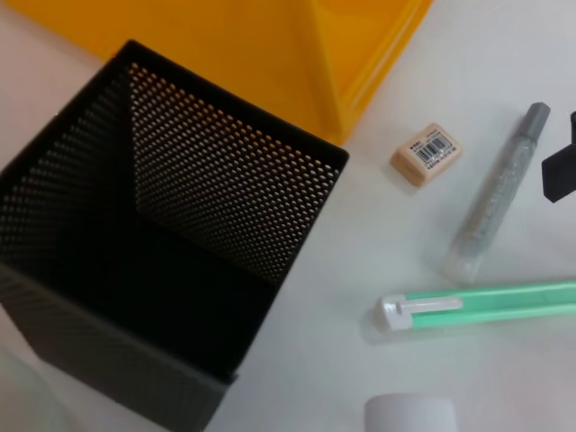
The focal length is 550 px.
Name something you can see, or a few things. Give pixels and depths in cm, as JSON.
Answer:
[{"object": "silver-grey rod", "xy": [499, 193], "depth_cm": 28.9}]

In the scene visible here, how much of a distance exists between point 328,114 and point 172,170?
0.066 meters

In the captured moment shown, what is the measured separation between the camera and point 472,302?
0.835ft

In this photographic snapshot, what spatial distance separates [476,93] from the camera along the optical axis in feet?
1.095

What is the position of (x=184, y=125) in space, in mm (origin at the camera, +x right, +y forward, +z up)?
(-31, 177, 30)

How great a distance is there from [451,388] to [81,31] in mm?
245

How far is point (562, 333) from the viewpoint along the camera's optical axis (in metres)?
0.266

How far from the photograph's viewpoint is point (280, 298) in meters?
0.248

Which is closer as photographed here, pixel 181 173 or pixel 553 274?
pixel 181 173

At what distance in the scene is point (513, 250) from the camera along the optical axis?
28.4 centimetres

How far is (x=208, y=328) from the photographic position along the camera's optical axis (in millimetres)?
232

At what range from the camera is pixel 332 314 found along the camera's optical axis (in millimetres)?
249

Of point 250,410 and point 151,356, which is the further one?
point 250,410

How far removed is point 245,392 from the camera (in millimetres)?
226

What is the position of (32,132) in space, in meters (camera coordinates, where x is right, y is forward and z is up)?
(-0.119, 0.265, 0.041)

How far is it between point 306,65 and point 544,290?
16.1 centimetres

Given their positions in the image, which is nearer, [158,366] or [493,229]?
[158,366]

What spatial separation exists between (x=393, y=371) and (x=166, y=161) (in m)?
0.133
